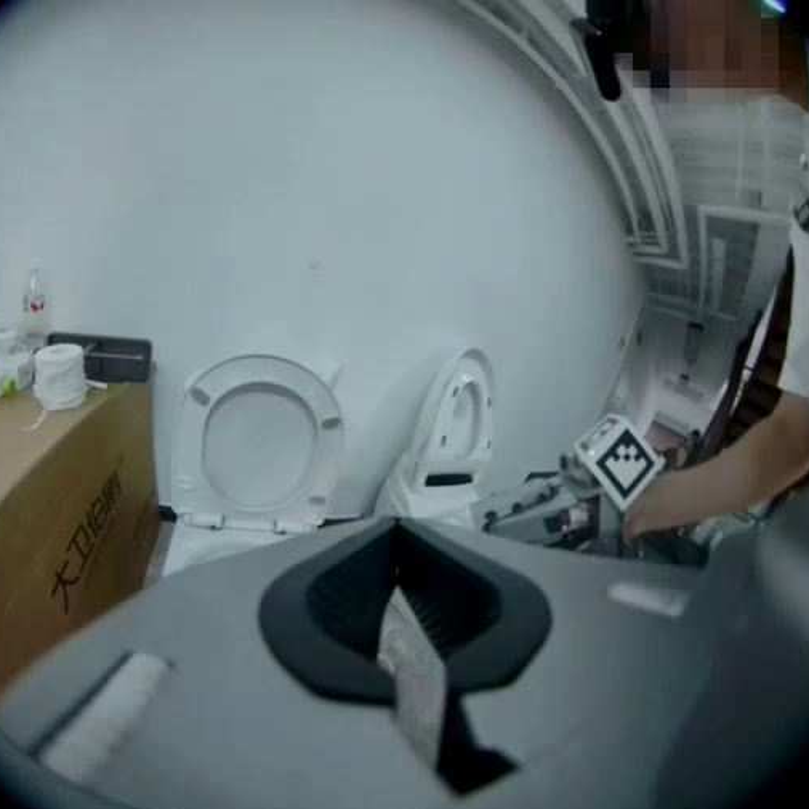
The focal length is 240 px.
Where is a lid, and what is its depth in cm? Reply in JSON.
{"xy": [450, 446], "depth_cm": 83.9}
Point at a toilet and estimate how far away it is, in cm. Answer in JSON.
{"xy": [258, 423], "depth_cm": 46.7}
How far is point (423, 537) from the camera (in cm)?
8.8
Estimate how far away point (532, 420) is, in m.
1.467
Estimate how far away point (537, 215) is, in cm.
90.1
